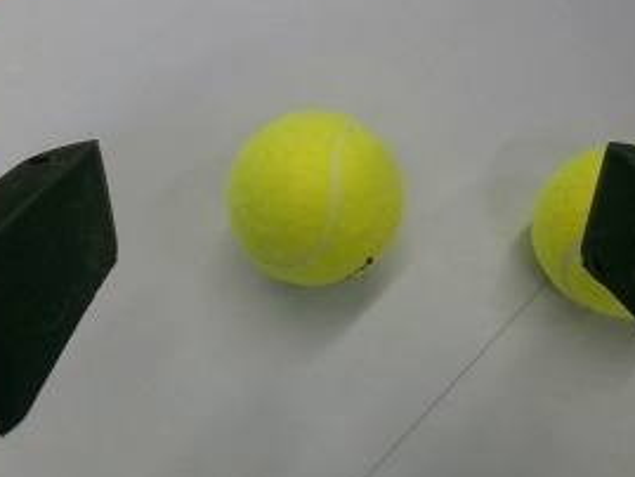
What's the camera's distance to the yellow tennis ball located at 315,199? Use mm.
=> Roughly 167 millimeters.
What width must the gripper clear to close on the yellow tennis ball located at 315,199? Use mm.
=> Roughly 62 millimeters.
